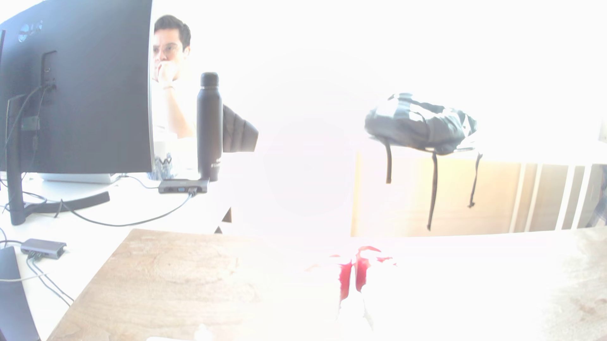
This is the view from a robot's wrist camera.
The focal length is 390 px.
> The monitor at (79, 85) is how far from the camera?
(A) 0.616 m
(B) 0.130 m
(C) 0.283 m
A
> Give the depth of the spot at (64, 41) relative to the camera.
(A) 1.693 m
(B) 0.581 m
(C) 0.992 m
B
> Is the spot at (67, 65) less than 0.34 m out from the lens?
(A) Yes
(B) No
B
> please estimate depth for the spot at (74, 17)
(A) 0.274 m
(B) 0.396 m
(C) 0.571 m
C
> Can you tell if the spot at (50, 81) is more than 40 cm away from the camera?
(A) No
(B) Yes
B
